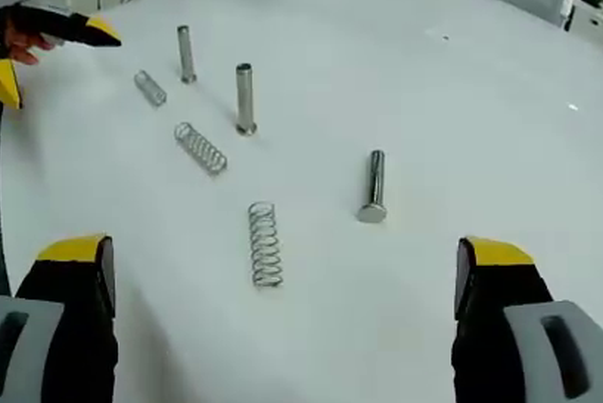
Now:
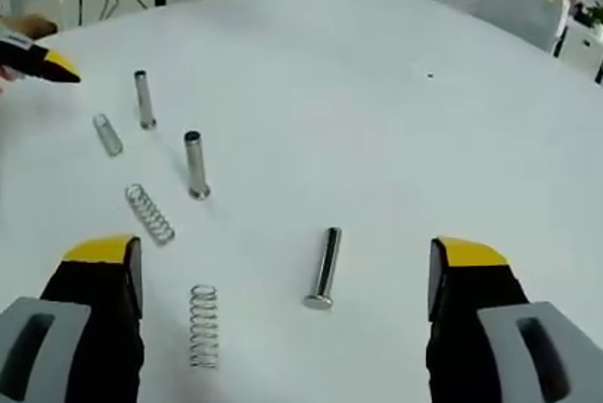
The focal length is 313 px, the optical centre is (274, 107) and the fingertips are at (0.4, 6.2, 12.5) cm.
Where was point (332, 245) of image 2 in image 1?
[377, 164]
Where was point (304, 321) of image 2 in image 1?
[359, 233]
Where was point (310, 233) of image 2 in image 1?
[354, 158]
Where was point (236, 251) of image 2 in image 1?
[288, 174]
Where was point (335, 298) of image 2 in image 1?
[387, 208]
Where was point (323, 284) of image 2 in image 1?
[375, 194]
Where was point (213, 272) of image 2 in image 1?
[268, 193]
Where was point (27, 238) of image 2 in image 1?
[71, 184]
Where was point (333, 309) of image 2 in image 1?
[386, 222]
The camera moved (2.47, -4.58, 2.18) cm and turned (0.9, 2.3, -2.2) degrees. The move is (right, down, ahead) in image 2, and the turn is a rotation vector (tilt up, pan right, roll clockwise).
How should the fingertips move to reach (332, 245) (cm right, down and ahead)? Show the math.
In image 1: (377, 164)
Lens distortion: too large to triangulate
Estimated depth ≈ 19.3 cm
Right of the camera ≈ 3.9 cm
Down from the camera ≈ 9.2 cm
Offset = (right, down, depth) − fingertips = (3.9, 9.2, 19.3) − (0.4, 6.2, 12.5) = (3.5, 3.0, 6.8) cm
Between the fingers? no
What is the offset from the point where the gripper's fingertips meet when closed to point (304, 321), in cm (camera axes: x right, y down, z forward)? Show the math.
In image 1: (359, 233)
Lens distortion: too large to triangulate
Estimated depth ≈ 15.2 cm
Right of the camera ≈ 1.8 cm
Down from the camera ≈ 12.5 cm
Offset = (right, down, depth) − fingertips = (1.8, 12.5, 15.2) − (0.4, 6.2, 12.5) = (1.4, 6.3, 2.7) cm
Between the fingers? no
